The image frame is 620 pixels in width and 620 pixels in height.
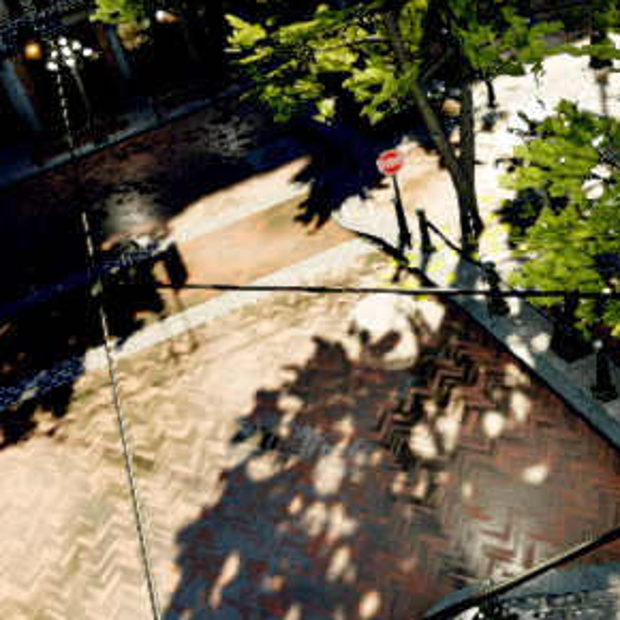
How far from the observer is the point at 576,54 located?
4785 millimetres

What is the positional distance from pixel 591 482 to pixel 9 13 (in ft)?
71.1

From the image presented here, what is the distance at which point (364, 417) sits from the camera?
33.8 ft

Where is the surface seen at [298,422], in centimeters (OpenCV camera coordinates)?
(-25, 151, 1048)

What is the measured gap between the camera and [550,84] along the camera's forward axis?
54.8 feet

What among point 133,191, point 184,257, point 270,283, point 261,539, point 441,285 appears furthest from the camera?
point 133,191

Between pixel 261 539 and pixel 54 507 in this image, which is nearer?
pixel 261 539

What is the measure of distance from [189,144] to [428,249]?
9991 mm

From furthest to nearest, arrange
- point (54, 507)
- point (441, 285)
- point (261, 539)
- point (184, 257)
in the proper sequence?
1. point (184, 257)
2. point (441, 285)
3. point (54, 507)
4. point (261, 539)

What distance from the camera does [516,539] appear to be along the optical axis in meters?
8.57

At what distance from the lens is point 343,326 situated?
39.0 ft

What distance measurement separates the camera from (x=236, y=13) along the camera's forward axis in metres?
24.8

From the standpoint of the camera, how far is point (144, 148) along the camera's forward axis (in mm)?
20556

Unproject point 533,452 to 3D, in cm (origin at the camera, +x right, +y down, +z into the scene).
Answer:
(256, 156, 935)

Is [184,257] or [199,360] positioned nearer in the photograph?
[199,360]

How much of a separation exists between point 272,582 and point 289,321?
15.0 ft

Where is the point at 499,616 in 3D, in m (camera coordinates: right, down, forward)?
(1.56, 2.58, 7.15)

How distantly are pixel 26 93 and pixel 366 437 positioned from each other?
20.2 metres

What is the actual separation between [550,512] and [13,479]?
745cm

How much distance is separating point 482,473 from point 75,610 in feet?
17.0

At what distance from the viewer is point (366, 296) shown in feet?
40.5

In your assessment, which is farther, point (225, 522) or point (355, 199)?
point (355, 199)

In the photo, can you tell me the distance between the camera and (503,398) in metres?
10.1
